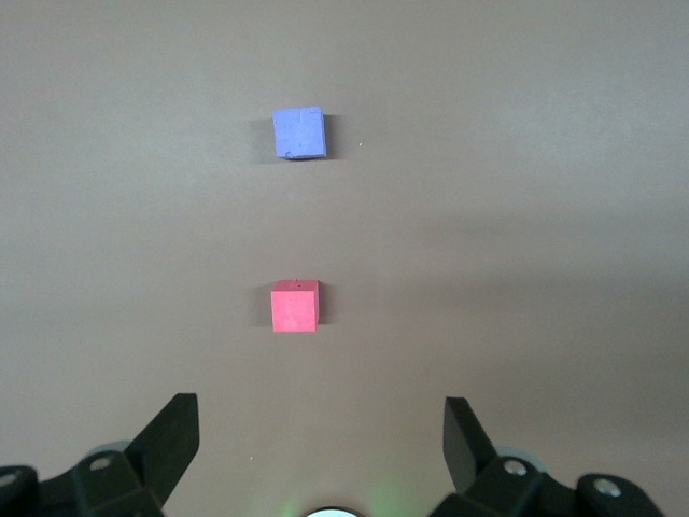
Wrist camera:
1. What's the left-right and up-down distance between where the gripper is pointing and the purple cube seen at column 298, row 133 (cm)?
left by 5.3, up by 19.5
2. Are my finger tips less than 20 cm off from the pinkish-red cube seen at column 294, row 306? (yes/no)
no
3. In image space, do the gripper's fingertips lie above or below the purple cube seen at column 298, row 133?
below
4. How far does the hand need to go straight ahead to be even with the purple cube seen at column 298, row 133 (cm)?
38.4
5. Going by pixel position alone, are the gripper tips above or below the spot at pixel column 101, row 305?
below
